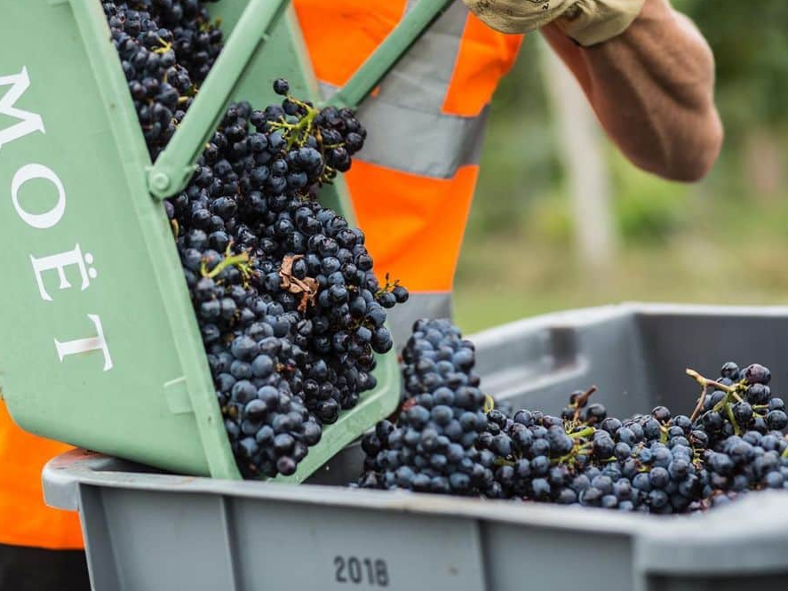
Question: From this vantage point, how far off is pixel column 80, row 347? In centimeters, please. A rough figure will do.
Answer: approx. 114cm

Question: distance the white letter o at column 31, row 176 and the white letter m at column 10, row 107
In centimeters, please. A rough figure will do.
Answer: approx. 5cm

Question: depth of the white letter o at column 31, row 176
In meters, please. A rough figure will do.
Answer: approx. 1.13m

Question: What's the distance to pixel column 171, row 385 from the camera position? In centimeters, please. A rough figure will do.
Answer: approx. 110cm

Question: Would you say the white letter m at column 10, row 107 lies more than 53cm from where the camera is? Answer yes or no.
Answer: yes

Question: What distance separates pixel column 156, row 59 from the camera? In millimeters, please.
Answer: approx. 1111mm

